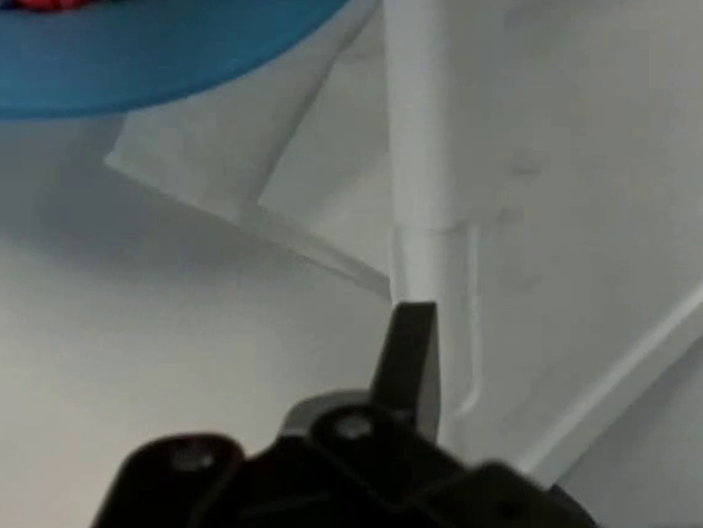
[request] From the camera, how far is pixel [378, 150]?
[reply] Its depth is about 275 mm.
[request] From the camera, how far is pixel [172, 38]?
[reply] Its depth is about 182 mm.
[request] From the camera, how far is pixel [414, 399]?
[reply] Its depth is about 127 mm.
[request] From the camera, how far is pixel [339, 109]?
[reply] Its depth is about 264 mm.
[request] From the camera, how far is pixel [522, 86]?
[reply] Its depth is about 230 mm.
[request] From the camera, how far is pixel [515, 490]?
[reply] Its depth is about 95 mm.
